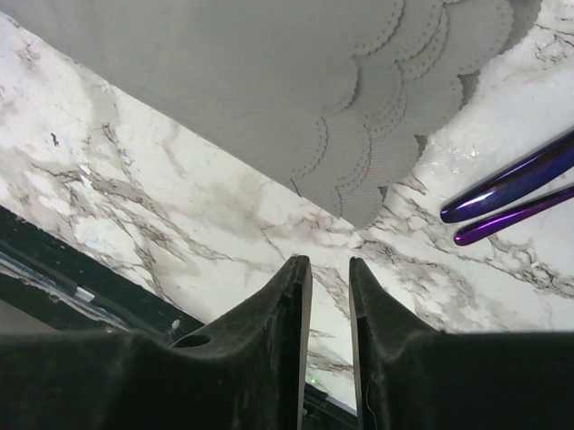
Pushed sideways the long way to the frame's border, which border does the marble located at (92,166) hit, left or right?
right
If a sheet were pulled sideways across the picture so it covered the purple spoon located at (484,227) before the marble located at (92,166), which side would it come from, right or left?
right
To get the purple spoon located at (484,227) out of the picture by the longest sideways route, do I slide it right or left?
left
